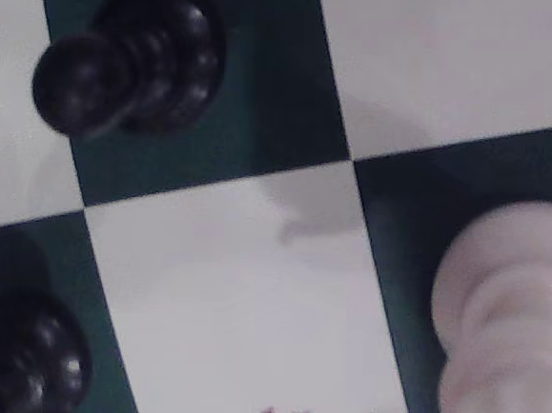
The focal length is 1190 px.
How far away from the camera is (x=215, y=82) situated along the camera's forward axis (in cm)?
14.3

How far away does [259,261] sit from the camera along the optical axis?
149 mm

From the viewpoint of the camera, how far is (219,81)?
0.142 m

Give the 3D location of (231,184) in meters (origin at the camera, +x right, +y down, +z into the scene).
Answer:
(-0.006, -0.003, 0.147)

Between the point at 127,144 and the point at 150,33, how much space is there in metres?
0.019

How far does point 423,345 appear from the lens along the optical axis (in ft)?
0.480

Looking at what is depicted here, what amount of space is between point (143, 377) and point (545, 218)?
0.194 feet

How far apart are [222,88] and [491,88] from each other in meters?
0.033

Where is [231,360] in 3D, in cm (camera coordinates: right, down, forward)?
(-0.6, 2.0, 15.3)

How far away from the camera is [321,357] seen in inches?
5.90

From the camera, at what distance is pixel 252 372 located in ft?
0.501

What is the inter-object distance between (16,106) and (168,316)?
0.035 m

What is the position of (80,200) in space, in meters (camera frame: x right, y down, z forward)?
(-0.027, -0.001, 0.153)

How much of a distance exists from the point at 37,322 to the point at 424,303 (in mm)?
52

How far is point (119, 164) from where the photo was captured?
0.150 metres

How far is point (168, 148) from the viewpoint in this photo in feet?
0.485

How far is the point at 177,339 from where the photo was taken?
15.4cm

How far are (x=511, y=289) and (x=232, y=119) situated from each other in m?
0.042
